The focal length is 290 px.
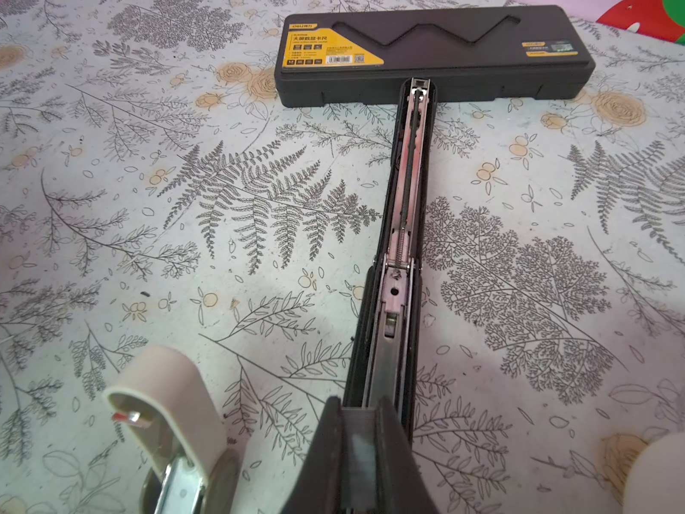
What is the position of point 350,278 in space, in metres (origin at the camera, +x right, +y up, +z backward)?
(0.005, -0.012, -0.174)

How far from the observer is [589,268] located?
16.3 centimetres

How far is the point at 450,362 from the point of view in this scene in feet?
0.489

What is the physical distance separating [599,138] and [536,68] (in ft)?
0.226

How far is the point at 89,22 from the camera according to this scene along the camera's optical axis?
0.325 metres

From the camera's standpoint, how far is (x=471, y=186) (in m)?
0.195

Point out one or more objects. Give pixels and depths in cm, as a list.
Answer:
- open stapler [402, 275]: 14.3 cm

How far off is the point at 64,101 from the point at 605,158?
0.448m

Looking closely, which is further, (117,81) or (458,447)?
(117,81)

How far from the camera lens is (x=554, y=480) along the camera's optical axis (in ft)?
0.410

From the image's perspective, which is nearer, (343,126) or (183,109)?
(343,126)

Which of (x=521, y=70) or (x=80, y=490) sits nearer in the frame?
(x=80, y=490)

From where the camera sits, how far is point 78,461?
147 mm

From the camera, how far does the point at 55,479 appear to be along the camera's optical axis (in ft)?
0.475

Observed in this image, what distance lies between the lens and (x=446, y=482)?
0.129 meters

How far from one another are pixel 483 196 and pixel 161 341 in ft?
0.707

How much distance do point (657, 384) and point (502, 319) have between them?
76mm

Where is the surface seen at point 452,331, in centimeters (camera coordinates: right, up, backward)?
(6.1, -3.8, -15.6)
